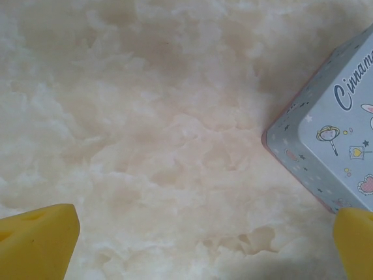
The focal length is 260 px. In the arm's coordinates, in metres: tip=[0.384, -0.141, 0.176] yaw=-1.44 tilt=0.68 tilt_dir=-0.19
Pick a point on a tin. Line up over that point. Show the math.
Tin: pixel (365, 136)
Where the gripper would land: (164, 191)
Gap right in the picture ≈ 0.159 m
Gap up in the picture ≈ 0.049 m
Picture right, in the arm's axes = (cos(yaw), sin(yaw)) = (cos(-1.44), sin(-1.44)) = (0.130, -0.991)
Picture up, in the arm's axes = (-sin(yaw), cos(yaw)) = (0.991, 0.130)
Move = gap right × picture right + gap up × picture up = 0.159 × (0.130, -0.991) + 0.049 × (0.991, 0.130) = (0.069, -0.151) m
Target = tip + move = (0.384, -0.141) + (0.069, -0.151) = (0.453, -0.292) m
Distance to move = √(0.069² + (-0.151)²) = 0.166 m
Already lined up (within 0.02 m)? 0.166 ≥ 0.02, so no
